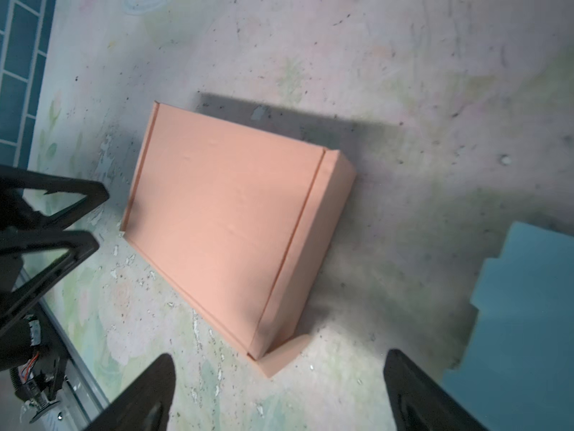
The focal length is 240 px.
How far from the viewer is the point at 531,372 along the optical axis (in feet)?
0.306

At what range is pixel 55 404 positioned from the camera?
0.298 metres

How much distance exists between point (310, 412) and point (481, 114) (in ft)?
0.569

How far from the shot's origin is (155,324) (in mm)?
223

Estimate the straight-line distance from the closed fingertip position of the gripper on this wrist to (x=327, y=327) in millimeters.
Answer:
58

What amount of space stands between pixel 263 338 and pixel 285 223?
53 mm

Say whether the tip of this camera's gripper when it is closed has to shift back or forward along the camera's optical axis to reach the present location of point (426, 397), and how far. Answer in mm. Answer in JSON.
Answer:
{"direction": "back", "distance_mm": 22}

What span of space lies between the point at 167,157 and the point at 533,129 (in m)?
0.195

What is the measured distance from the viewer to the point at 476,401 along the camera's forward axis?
97 millimetres

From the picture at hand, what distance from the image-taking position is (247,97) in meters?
0.192

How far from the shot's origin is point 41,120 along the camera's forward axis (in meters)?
0.447

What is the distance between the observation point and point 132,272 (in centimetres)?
25.0

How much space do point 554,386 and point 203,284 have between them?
0.154 metres

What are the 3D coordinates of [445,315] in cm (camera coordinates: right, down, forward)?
(7.4, 4.4, 11.7)

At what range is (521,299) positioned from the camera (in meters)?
0.098

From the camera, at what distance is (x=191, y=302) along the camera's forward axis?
14.0 cm

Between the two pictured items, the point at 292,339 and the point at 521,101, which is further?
the point at 292,339

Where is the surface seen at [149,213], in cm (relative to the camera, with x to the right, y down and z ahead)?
(-9.9, -0.1, 17.1)

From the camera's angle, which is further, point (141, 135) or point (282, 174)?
point (141, 135)

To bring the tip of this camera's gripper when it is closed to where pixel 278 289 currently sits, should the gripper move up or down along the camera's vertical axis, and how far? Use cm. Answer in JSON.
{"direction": "up", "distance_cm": 2.2}

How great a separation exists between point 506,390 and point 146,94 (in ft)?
1.149

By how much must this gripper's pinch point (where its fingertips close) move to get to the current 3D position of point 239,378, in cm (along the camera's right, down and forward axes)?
(-3.0, 5.6, 7.8)

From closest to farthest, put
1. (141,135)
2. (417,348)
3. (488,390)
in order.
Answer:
(488,390) → (417,348) → (141,135)

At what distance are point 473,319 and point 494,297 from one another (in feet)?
0.060

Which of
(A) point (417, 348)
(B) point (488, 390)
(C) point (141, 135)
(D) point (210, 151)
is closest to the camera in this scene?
(B) point (488, 390)

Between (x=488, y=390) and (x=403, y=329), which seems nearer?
(x=488, y=390)

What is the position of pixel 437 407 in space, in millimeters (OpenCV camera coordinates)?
(41, 49, 66)
